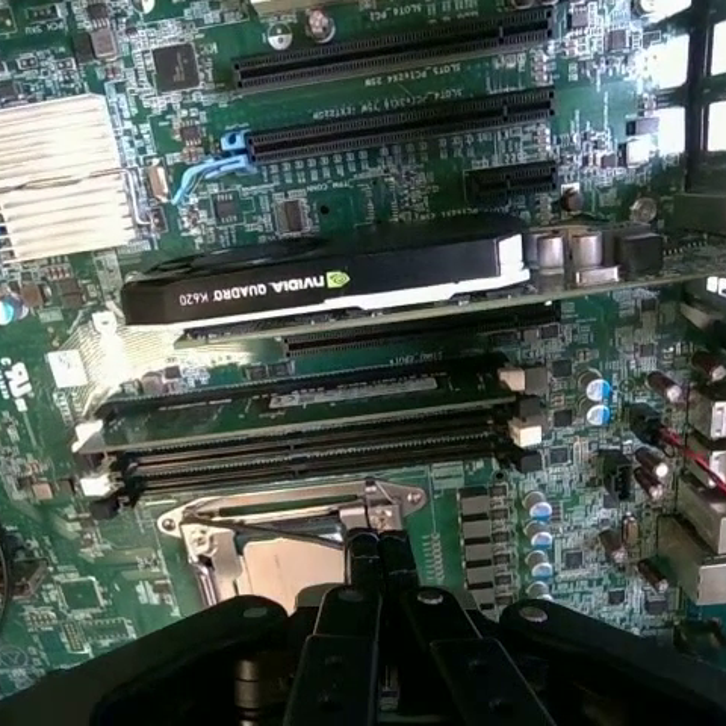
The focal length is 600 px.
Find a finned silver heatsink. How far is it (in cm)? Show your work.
Pixel: (44, 159)
Edges: (33, 104), (62, 254)
Apparent size = √((62 - 33)² + (254 - 104)²) = 153 px
Actual size ≈ 4.4 cm
Depth = focal length × actual size / apparent size = 600 × 4.4 / 153 = 17.3 cm
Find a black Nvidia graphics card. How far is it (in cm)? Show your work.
Pixel: (389, 265)
Edges: (123, 299), (521, 250)
Apparent size = √((521 - 123)² + (299 - 250)²) = 401 px
Actual size ≈ 8.7 cm
Depth = focal length × actual size / apparent size = 600 × 8.7 / 401 = 13.0 cm
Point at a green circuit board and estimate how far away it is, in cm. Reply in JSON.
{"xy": [117, 581], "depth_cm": 24.2}
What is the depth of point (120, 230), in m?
0.183
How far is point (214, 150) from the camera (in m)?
0.185
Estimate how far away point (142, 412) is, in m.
0.205
